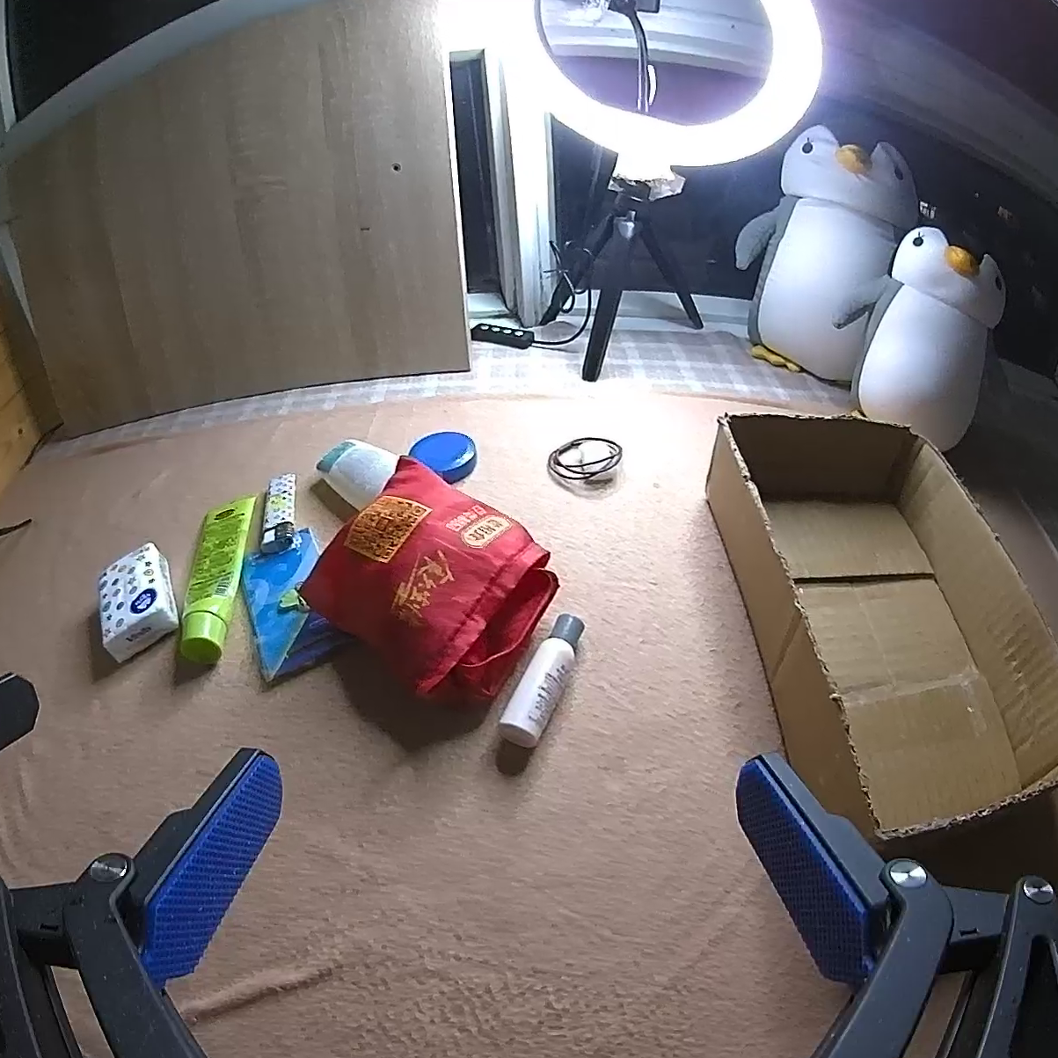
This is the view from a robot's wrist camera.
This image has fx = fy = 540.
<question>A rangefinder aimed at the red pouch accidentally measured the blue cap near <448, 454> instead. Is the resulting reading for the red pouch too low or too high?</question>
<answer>Too high</answer>
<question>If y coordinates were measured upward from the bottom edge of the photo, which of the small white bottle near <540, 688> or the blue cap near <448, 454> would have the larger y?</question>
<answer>The blue cap</answer>
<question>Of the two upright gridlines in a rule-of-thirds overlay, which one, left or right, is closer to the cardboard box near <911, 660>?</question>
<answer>Right</answer>
